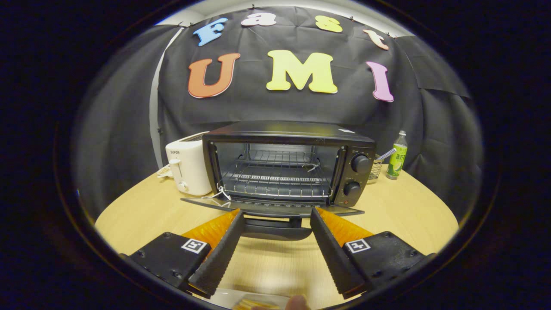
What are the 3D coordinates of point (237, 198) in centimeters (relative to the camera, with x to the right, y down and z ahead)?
(-9.5, 9.8, 30.4)

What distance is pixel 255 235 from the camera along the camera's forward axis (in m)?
0.133

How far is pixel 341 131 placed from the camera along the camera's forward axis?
26.9 cm

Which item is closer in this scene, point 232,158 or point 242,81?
point 232,158

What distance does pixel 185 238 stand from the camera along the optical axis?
0.065 m

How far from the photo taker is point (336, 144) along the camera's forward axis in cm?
21.6

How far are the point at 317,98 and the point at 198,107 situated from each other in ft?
1.950

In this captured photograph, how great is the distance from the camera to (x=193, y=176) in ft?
0.938

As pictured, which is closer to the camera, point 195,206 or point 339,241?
point 339,241

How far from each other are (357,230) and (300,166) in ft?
1.081

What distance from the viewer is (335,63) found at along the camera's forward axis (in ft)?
1.716

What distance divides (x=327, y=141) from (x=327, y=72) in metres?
0.593

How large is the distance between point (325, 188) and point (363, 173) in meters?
0.097

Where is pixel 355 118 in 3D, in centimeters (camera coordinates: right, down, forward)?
(37.5, -23.7, 58.8)

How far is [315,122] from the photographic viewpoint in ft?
1.979

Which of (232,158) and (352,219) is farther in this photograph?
(232,158)

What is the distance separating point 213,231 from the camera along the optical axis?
0.302 feet

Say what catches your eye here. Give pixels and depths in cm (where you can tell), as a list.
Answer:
- pale wood-grain table [142,215]
- silver wire rack [275,176]
- white toaster [188,167]: 27.6 cm
- black toaster oven [288,165]: 42.2 cm
